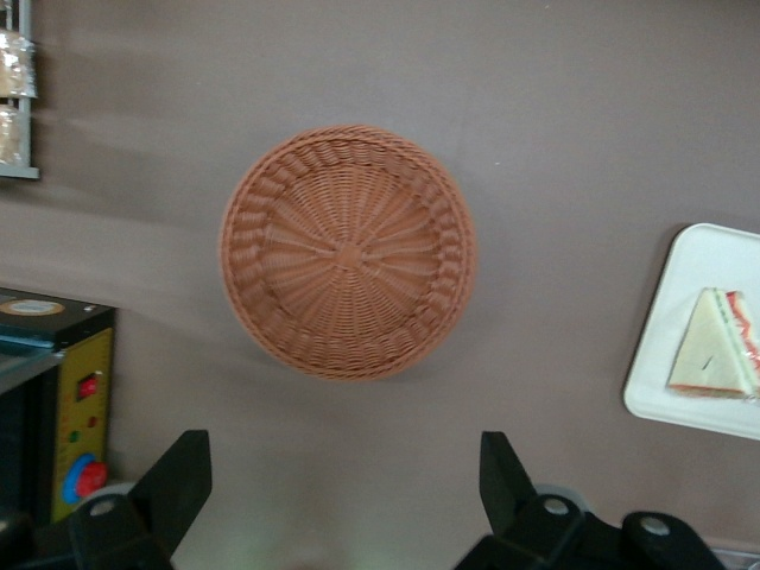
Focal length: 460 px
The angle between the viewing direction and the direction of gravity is 11 deg.
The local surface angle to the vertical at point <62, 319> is 1 deg.
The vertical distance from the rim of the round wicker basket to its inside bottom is 1.7 in.
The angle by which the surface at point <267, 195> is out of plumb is 39 deg.
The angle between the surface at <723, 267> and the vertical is 90 deg.
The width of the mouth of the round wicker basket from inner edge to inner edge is 10.8 in.
